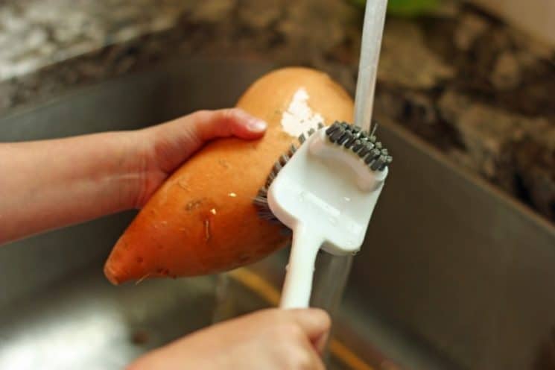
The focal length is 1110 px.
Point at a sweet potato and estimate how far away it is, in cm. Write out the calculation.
Position in the image: (225, 186)
Edge pixels: (120, 283), (328, 77)
Size in the image = sqrt((328 - 120)**2 + (283 - 77)**2) = 293 px
True size ~ 18.9 cm
Distance = focal length * true size / size in the image = 1110 * 18.9 / 293 = 71.6 cm
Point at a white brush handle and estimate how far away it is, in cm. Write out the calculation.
Position in the image: (300, 269)
Edge pixels: (293, 307), (305, 228)
Size in the image = sqrt((305 - 293)**2 + (307 - 228)**2) = 80 px
True size ~ 4.6 cm
Distance = focal length * true size / size in the image = 1110 * 4.6 / 80 = 63.8 cm
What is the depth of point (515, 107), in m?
0.935
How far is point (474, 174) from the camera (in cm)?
89.5
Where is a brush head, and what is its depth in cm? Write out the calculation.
Position in the image: (334, 139)
Edge pixels: (254, 199), (376, 139)
Size in the image = sqrt((376 - 254)**2 + (199 - 139)**2) = 136 px
True size ~ 8.4 cm
Distance = focal length * true size / size in the image = 1110 * 8.4 / 136 = 68.6 cm
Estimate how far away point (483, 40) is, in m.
1.006
